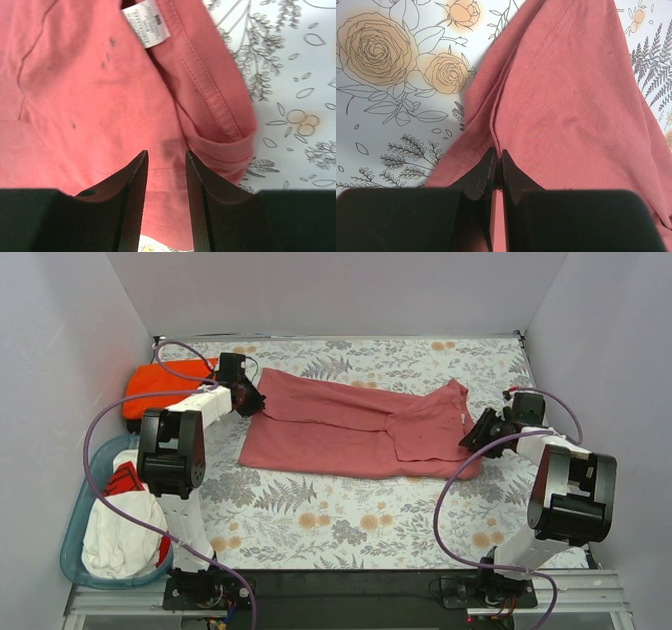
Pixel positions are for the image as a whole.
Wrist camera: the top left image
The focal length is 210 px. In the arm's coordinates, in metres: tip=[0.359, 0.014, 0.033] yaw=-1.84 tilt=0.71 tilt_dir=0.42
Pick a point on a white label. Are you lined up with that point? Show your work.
White label: pixel (147, 23)
Where the gripper would land, going straight down: (173, 149)
Offset right in the image ≈ -0.013 m
Offset up in the image ≈ 0.087 m
Image right, in the arm's axes = (cos(yaw), sin(yaw)) = (cos(-1.84), sin(-1.84)) = (-0.266, -0.964)
Image up, in the arm's axes = (-sin(yaw), cos(yaw)) = (0.964, -0.266)
Move = offset right × image right + offset up × image up = -0.013 × (-0.266, -0.964) + 0.087 × (0.964, -0.266) = (0.087, -0.011) m
Target = tip + move = (0.359, 0.014) + (0.087, -0.011) = (0.446, 0.003) m
Length of the move = √(0.087² + (-0.011)²) = 0.088 m
Lined up (within 0.02 m)? 0.088 ≥ 0.02, so no
